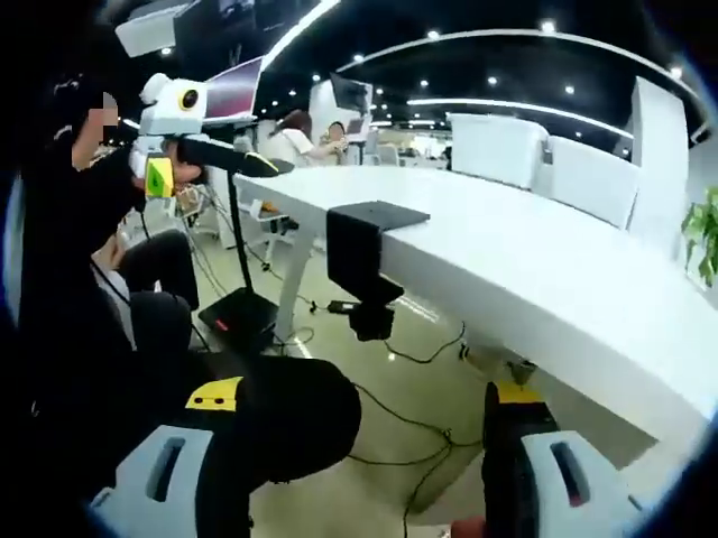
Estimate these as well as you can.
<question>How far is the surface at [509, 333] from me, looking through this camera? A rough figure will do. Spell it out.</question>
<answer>Eight centimetres.</answer>
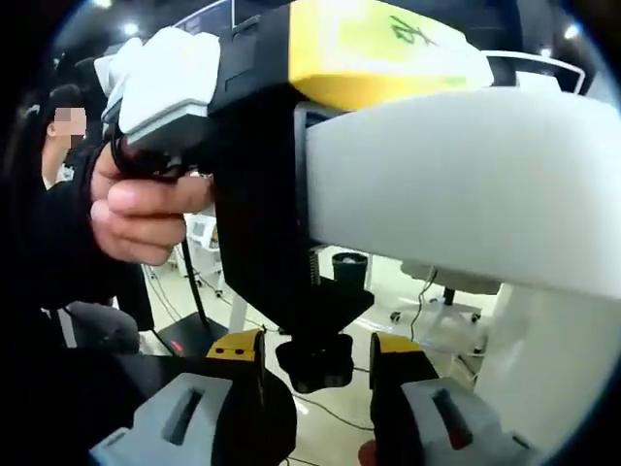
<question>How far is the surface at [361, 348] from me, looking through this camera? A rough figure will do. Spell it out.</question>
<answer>Eighty-eight centimetres.</answer>
